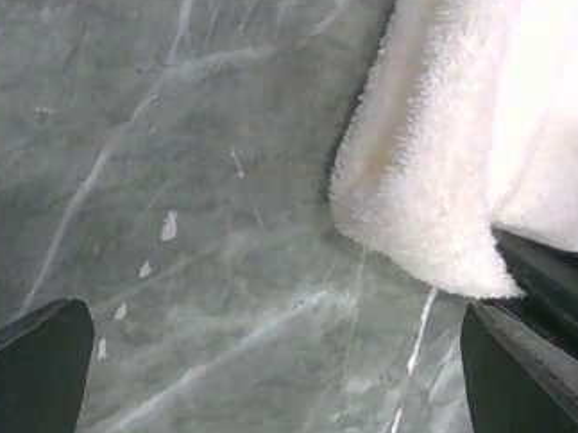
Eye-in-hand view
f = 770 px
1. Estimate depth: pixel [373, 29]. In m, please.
0.202 meters
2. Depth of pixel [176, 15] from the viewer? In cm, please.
16.4 centimeters
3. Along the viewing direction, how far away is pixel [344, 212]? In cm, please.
19.8 centimeters
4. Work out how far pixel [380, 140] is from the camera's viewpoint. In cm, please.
19.2 centimeters
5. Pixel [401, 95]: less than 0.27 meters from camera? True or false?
true
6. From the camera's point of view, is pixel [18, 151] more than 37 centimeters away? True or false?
false
